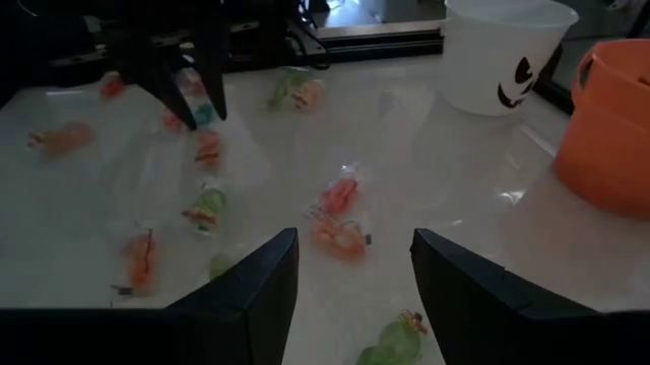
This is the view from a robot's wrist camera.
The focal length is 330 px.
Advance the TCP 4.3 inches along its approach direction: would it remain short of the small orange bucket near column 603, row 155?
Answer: Yes
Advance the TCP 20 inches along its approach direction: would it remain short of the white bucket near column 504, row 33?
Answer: No
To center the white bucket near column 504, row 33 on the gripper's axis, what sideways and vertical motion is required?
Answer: Move the gripper 7.0 inches to the right and 3.3 inches up.
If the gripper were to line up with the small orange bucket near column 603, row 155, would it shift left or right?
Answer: Confirmed: right.
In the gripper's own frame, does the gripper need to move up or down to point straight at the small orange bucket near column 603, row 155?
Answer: Go down.
